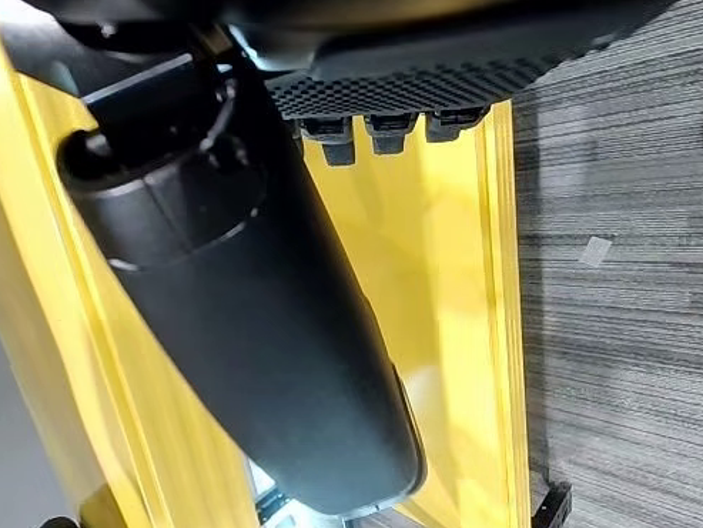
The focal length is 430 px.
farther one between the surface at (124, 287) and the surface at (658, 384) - the surface at (658, 384)
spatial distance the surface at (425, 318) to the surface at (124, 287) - 54 cm
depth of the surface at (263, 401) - 7 cm
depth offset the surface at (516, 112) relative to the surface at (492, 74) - 57 cm
